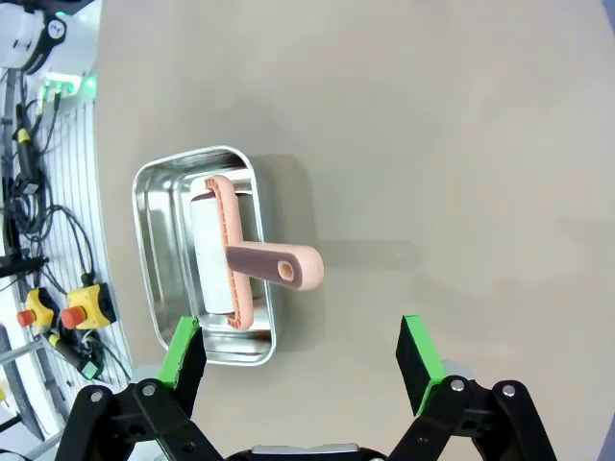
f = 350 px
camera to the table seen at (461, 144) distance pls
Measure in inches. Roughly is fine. The table seen at (461, 144) sits about 10in away.
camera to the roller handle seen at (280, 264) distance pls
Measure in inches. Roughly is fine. The roller handle seen at (280, 264) sits about 8in away.
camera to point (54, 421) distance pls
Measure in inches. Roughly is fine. Point (54, 421) sits about 27in away.
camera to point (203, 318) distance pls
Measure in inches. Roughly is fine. Point (203, 318) sits about 14in away.
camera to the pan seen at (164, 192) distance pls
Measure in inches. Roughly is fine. The pan seen at (164, 192) sits about 13in away.
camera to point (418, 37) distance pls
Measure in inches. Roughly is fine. Point (418, 37) sits about 10in away.
